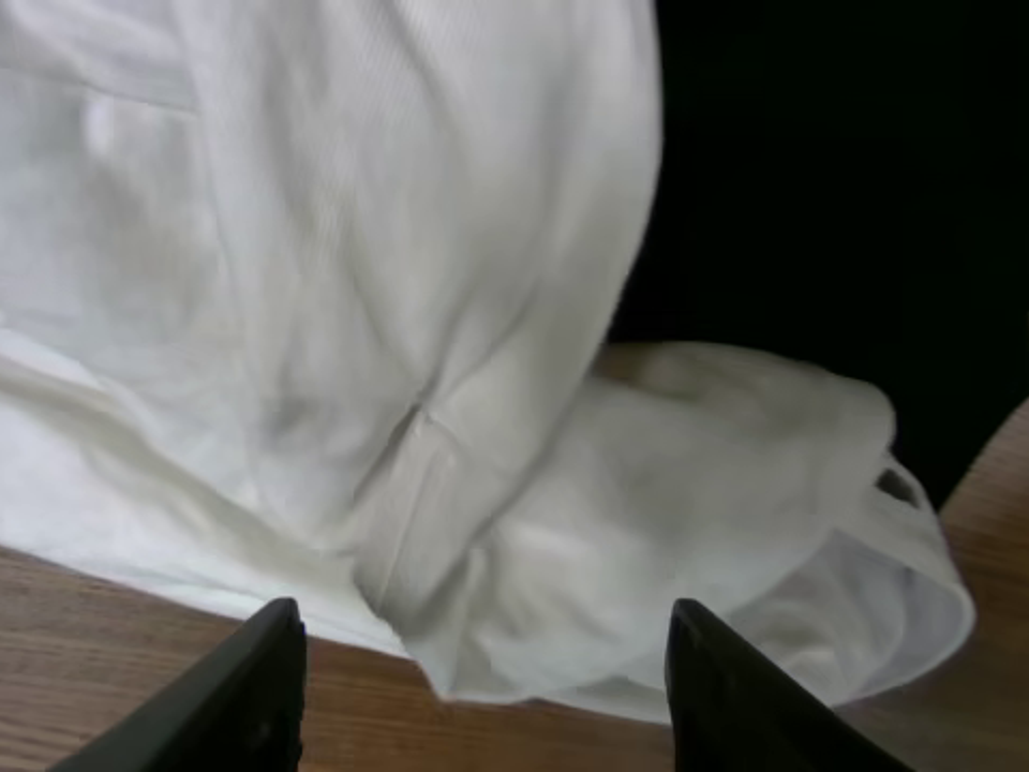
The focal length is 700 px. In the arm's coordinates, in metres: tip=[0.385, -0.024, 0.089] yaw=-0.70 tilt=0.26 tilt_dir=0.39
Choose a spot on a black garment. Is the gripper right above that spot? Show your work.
Black garment: at (899, 183)
Spot straight below the gripper: (462, 518)
Gap right in the picture ≈ 0.121 m
Gap up in the picture ≈ 0.068 m
Picture right, in the arm's axes = (cos(yaw), sin(yaw)) = (cos(-0.70), sin(-0.70)) = (0.765, -0.644)
Picture up, in the arm's axes = (-sin(yaw), cos(yaw)) = (0.644, 0.765)
Move = gap right · picture right + gap up · picture up = 0.121 · (0.765, -0.644) + 0.068 · (0.644, 0.765) = (0.136, -0.026) m
Goal = tip + move = (0.385, -0.024) + (0.136, -0.026) = (0.521, -0.050) m
Length of the move = √(0.136² + (-0.026)²) = 0.138 m
Lined up (within 0.02 m)? 0.138 ≥ 0.02, so no
